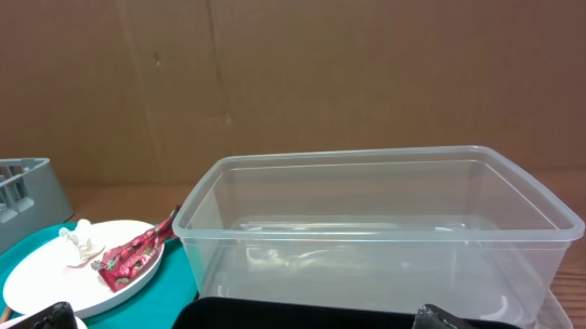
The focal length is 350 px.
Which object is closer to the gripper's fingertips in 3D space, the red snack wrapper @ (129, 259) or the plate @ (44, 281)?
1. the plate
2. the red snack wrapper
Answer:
2.
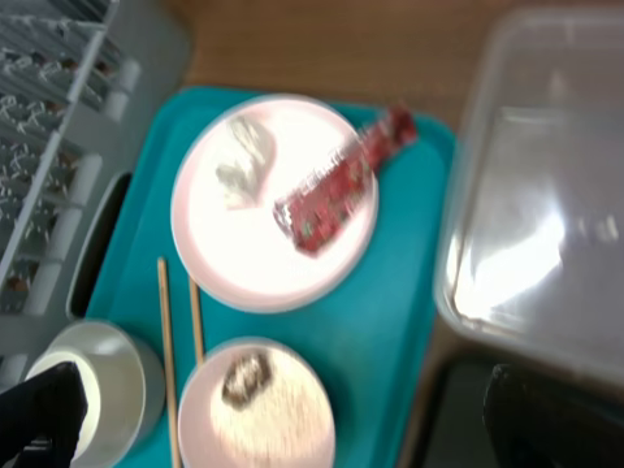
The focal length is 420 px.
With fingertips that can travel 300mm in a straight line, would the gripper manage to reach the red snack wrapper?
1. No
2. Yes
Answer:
2.
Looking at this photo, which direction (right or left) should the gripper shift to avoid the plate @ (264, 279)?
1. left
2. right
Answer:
2.
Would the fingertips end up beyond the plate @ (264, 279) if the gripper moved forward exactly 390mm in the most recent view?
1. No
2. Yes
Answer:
2.
